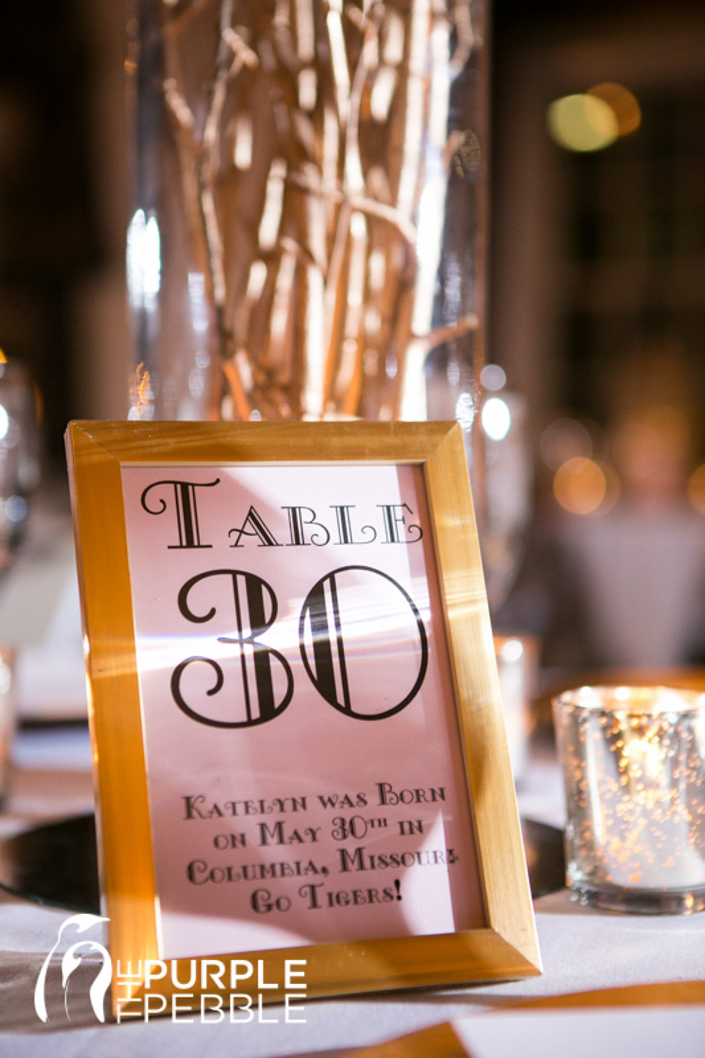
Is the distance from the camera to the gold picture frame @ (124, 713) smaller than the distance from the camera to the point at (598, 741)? yes
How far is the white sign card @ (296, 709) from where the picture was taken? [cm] 52.2 cm
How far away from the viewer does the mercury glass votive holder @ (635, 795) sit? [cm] 57.1 cm
